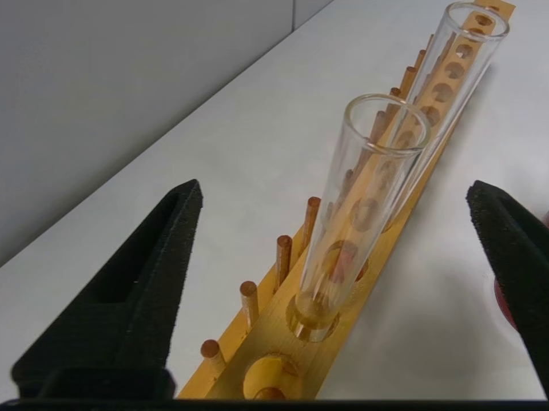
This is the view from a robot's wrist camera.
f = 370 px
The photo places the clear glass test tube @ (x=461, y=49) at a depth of 100 millimeters.
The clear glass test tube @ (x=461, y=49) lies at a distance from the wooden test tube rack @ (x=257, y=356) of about 124 millimeters.
